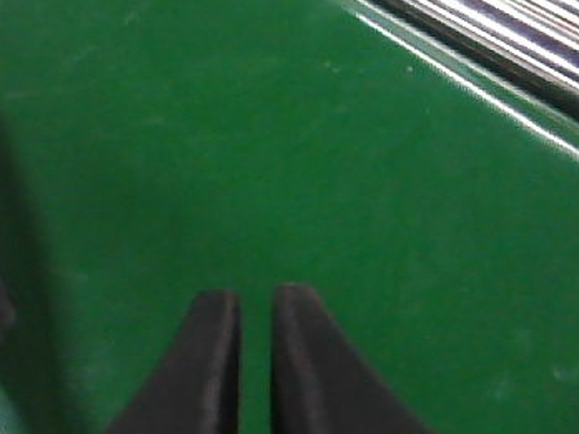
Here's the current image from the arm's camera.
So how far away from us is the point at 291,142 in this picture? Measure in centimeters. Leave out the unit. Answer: 38
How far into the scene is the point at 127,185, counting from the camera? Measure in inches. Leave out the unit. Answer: 14
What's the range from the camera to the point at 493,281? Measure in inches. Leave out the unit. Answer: 14
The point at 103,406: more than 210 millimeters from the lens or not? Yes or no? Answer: yes
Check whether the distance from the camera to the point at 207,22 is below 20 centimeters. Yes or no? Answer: no
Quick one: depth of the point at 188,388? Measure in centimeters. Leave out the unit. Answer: 9
